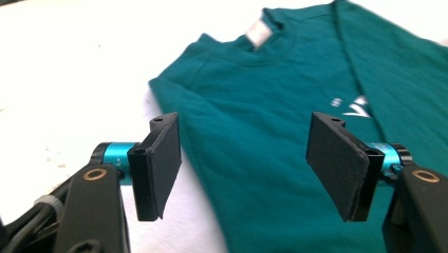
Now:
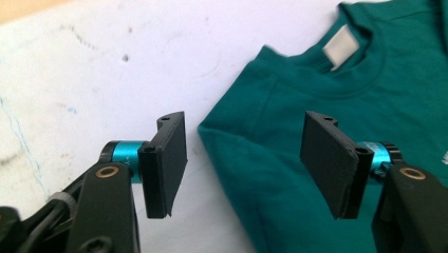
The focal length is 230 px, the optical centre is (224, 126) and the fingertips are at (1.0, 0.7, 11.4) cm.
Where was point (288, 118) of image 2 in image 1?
[218, 78]
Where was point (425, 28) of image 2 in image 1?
[326, 25]
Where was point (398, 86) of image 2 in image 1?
[303, 59]
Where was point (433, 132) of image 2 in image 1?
[326, 86]
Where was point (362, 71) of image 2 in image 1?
[275, 48]
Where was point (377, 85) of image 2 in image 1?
[287, 58]
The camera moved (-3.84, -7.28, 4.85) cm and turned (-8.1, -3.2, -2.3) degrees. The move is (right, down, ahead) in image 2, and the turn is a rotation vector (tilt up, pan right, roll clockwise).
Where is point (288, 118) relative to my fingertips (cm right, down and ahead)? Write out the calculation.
In image 1: (218, 78)
Lens distortion: small
With the camera's turn undone = (218, 78) rotated by (8.1, 3.2, 2.3) degrees = (234, 43)
Parallax in y = 43 - 118 = -75 px
Pixels from centre = 43 - 126 = -83 px
Depth = (focal length × move down - pixels from centre × move ahead) / parallax = (230 × (-7.28) - (-83) × 4.85) / (-75) = (-1674.4 - (-402.55)) / (-75) = -1271.85 / (-75) = 17.0 cm
Right of the camera = (x - centre x) × depth / focal length = (288 - 224) × 17.0 / 230 = 4.7 cm
Down from the camera = (y - centre y) × depth / focal length = (118 - 126) × 17.0 / 230 = -0.6 cm
Offset = (right, down, depth) - fingertips = (4.7, -0.6, 17.0) - (1.0, 0.7, 11.4) = (3.7, -1.3, 5.6) cm
Is that point where the fingertips would close? no
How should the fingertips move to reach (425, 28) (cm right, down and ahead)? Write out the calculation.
In image 1: (326, 25)
Lens distortion: small
With the camera's turn undone = (326, 25) rotated by (8.1, 3.2, 2.3) degrees = (356, -15)
Parallax in x = 356 - 425 = -69 px
Pixels from centre = 356 - 224 = 132 px
Depth = (focal length × move right - pixels from centre × move ahead) / parallax = (230 × (-3.84) - 132 × 4.85) / (-69) = (-883.2 - 640.2) / (-69) = -1523.4 / (-69) = 22.1 cm
Right of the camera ≈ 19.5 cm
Down from the camera ≈ -9.4 cm
Offset = (right, down, depth) - fingertips = (19.5, -9.4, 22.1) - (1.0, 0.7, 11.4) = (18.5, -10.1, 10.7) cm
Is that point where the fingertips would close? no
